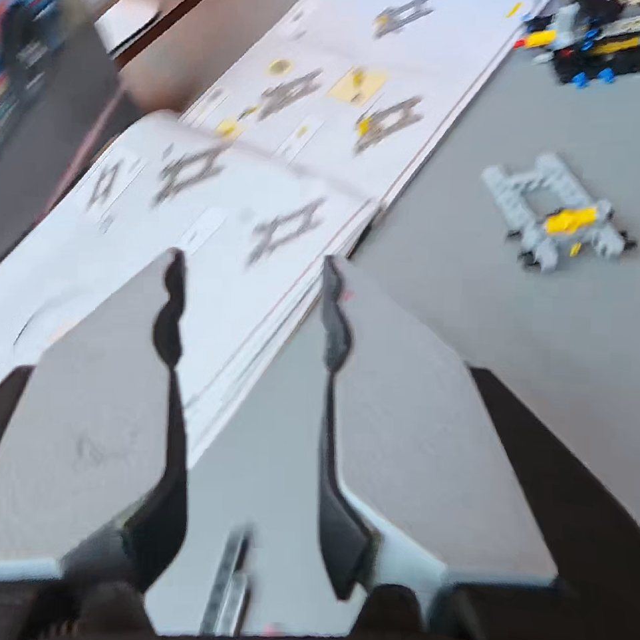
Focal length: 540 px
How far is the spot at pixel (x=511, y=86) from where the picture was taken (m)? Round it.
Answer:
about 0.39 m
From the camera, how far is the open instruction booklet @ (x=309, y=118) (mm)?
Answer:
about 393 mm
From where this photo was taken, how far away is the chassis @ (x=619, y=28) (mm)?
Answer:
about 366 mm
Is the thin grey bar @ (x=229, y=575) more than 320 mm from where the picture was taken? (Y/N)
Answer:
N
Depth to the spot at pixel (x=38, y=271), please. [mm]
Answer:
about 343 mm
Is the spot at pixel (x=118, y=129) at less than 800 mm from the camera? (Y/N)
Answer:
Y
